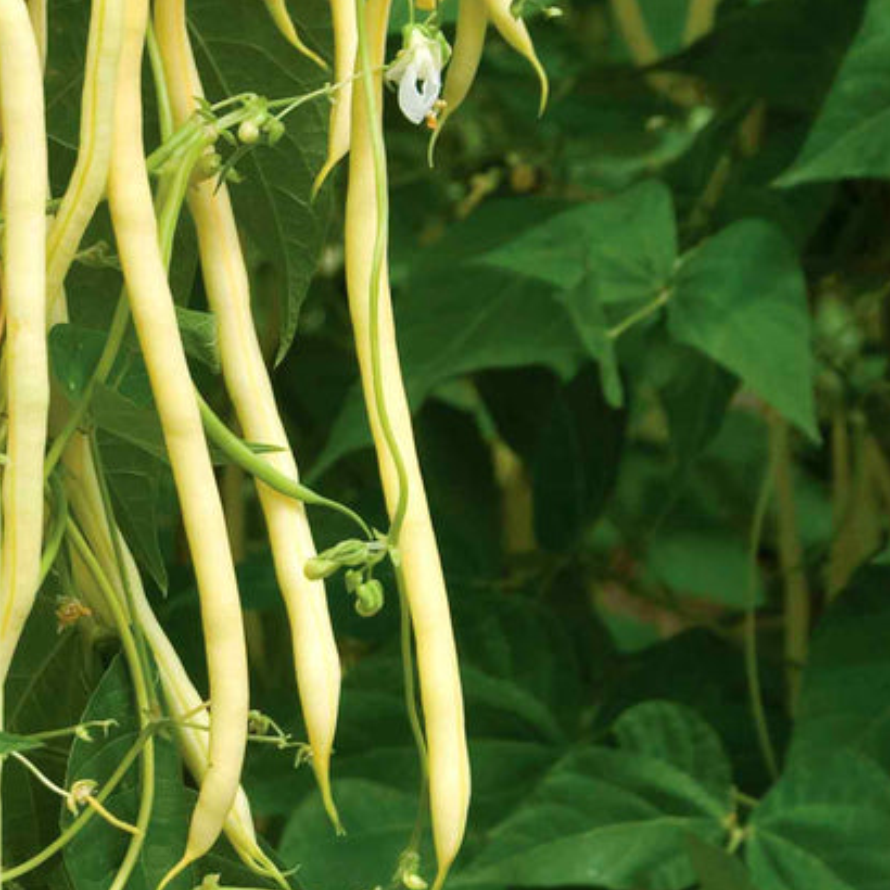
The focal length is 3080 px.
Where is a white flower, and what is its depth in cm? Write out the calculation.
Pixel: (417, 74)
Endpoints: (415, 122), (422, 29)
Size in pixels = sqrt((422 - 415)^2 + (122 - 29)^2) = 93 px
Actual size ≈ 2.1 cm
Distance = focal length * actual size / size in pixels = 3080 * 2.1 / 93 = 69.5 cm
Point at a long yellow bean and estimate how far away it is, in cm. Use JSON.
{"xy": [179, 378], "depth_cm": 67.8}
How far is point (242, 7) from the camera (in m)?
0.795
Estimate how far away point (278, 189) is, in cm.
79.6
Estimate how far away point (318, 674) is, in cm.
69.2
